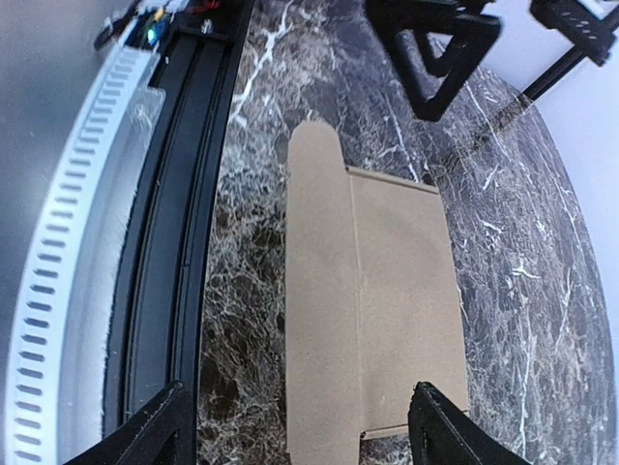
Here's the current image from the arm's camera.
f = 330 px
Sideways, where's the grey perforated rail compared to the fingertips?
1) right 16.6 cm 2) left 16.6 cm
2
In this picture, how far from the camera is the grey perforated rail?
1) 15.6 cm 2) 9.2 cm 3) 3.2 cm 4) 5.4 cm
1
